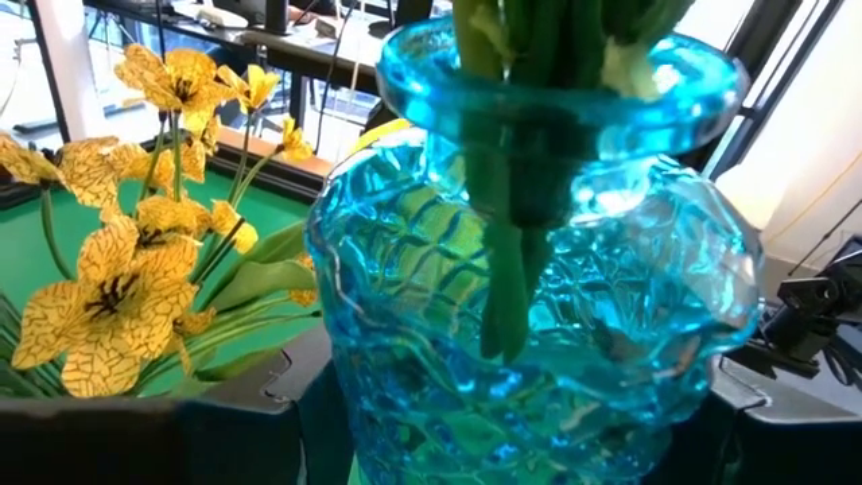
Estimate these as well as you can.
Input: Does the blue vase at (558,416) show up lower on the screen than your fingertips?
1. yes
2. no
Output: 1.
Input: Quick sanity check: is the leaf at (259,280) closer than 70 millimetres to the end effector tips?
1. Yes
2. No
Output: 2.
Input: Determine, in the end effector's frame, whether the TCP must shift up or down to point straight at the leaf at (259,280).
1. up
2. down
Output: 2.
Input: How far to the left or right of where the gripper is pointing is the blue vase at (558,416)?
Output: 7 millimetres right.
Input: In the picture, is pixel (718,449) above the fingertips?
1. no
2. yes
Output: 1.
